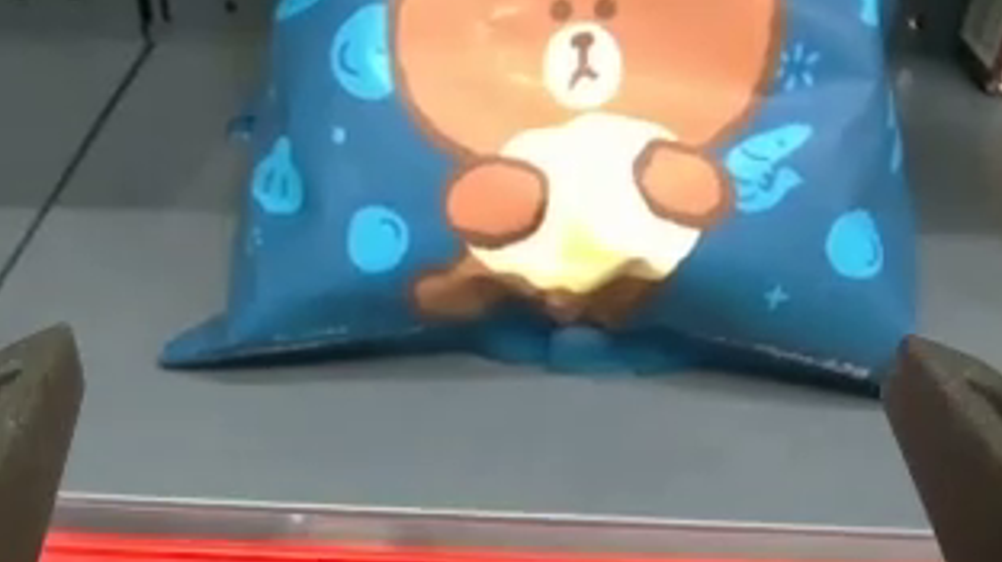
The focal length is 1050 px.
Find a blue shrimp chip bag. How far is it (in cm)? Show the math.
Pixel: (582, 168)
Opposite edges: (258, 101), (891, 101)
Apparent size = 891 - 258 = 633 px
Real size ≈ 14.7 cm
Distance from the camera = focal length * real size / apparent size = 1050 * 14.7 / 633 = 24.4 cm
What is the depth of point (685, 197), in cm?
23.2
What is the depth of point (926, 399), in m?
0.116
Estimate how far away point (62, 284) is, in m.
0.311
